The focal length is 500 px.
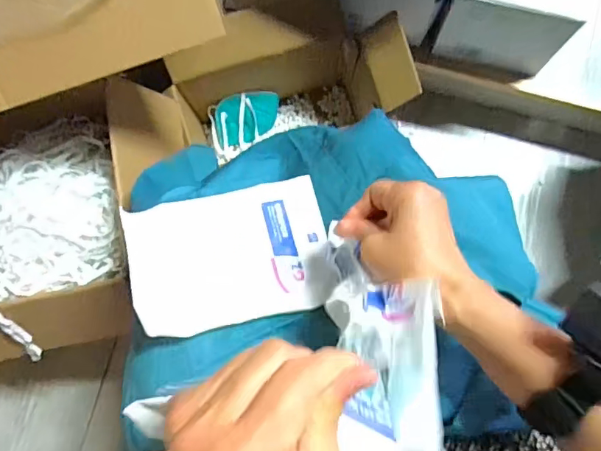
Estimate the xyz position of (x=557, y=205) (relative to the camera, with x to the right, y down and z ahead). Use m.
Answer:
(0.481, -0.037, 0.913)

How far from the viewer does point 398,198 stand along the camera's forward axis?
1.220ft

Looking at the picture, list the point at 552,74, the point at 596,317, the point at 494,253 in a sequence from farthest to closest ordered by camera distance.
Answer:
the point at 552,74 → the point at 494,253 → the point at 596,317

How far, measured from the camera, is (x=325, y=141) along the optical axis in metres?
0.52

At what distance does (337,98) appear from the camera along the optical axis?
0.94 meters

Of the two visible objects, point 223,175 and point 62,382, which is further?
point 62,382

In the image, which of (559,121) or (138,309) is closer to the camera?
(138,309)

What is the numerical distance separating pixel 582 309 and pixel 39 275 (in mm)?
642

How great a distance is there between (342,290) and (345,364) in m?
0.16

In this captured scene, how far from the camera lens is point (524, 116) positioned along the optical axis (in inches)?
35.65

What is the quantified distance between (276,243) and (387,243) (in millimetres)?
143

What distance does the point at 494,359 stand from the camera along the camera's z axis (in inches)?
12.46

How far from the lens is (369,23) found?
0.78 m

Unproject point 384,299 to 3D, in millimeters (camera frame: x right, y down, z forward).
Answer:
(60, 53, 353)

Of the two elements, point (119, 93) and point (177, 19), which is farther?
point (119, 93)

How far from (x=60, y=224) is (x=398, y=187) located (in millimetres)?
474

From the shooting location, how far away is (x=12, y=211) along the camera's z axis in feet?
2.11

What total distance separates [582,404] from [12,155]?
667 mm

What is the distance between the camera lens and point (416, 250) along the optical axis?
0.35 m

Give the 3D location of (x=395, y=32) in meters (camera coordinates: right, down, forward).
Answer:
(0.144, -0.290, 0.743)

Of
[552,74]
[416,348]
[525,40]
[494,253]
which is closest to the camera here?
[416,348]

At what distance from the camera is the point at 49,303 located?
662 millimetres

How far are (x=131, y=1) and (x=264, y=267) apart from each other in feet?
0.97
